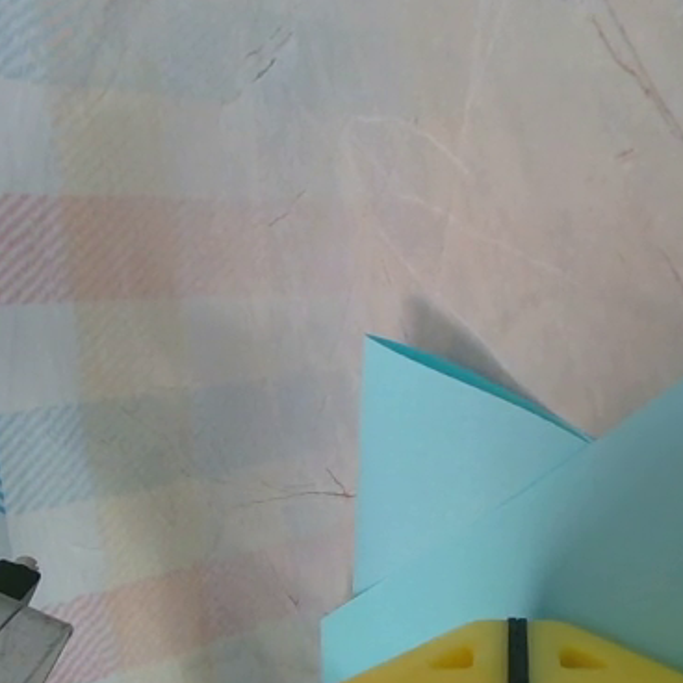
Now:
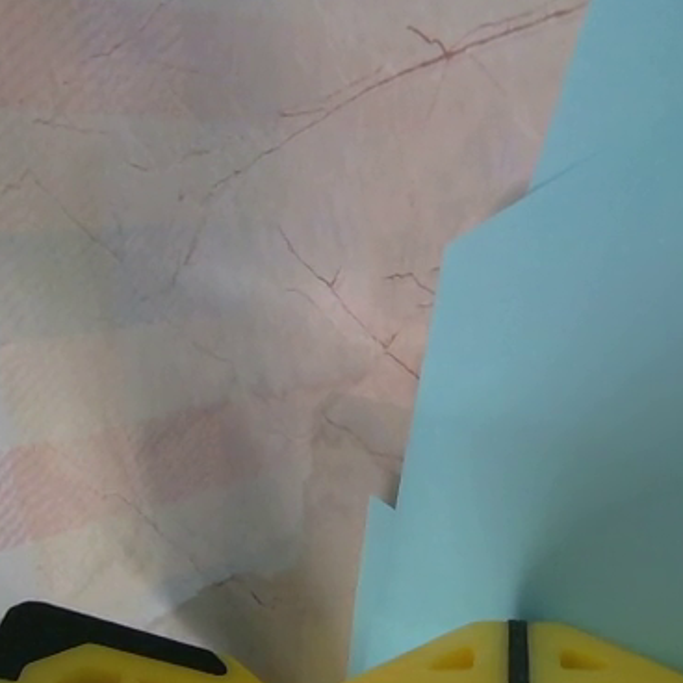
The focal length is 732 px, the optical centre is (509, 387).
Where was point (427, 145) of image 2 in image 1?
[340, 542]
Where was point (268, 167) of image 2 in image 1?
[258, 512]
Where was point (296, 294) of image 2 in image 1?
[277, 600]
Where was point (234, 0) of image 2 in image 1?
[237, 400]
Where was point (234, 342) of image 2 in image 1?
[243, 616]
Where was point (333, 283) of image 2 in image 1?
[296, 602]
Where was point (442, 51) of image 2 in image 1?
[343, 491]
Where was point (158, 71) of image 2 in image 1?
[195, 418]
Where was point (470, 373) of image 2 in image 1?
out of view
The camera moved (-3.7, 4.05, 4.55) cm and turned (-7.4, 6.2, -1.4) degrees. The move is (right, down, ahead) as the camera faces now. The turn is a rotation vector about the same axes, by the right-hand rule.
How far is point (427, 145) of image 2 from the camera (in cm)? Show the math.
Match in image 1: (340, 542)
Lens distortion: small
Corrected for the turn = (340, 542) rotated by (7.4, -6.2, 1.4) degrees = (255, 443)
Parallax in y = 443 - 145 = 298 px
Pixels from centre = 443 - 387 = 56 px
Depth = (focal length * move down - pixels from centre * move ahead) / parallax = (732 * 4.05 - 56 * 4.55) / 298 = (2964.6 - 254.8) / 298 = 2709.8 / 298 = 9.1 cm
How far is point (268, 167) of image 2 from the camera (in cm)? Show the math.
Match in image 1: (258, 512)
Lens distortion: small
Corrected for the turn = (258, 512) rotated by (7.4, -6.2, 1.4) degrees = (168, 412)
Parallax in y = 412 - 167 = 245 px
Pixels from centre = 412 - 387 = 25 px
Depth = (focal length * move down - pixels from centre * move ahead) / parallax = (732 * 4.05 - 25 * 4.55) / 245 = (2964.6 - 113.75) / 245 = 2850.85 / 245 = 11.6 cm
